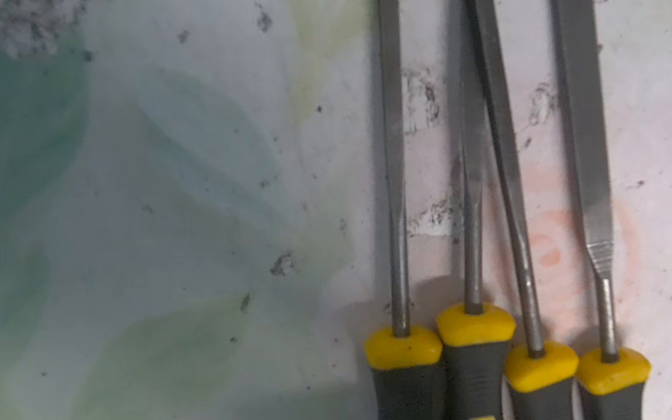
[request] The spot at pixel [95, 310] is how far from the camera?
[reply] 0.111 m.
[request] What's the range from the camera to the spot at pixel [426, 379]?
[reply] 0.105 m.
[request] What's the distance to the spot at pixel [417, 113] from the camera position?
[reply] 0.103 m.
[request] Looking at this photo, what's the depth of the spot at pixel [468, 135]?
[reply] 0.104 m.
[request] Along the viewing direction, how far away is the spot at pixel [42, 24]?
[reply] 0.100 m.
[request] Depth estimate for the spot at pixel [10, 303], please.
[reply] 0.111 m.
[request] please estimate depth for the spot at pixel [447, 190]
[reply] 0.107 m.
[request] How far is the spot at pixel [10, 303] from the spot at pixel [417, 113]?
[reply] 0.087 m.
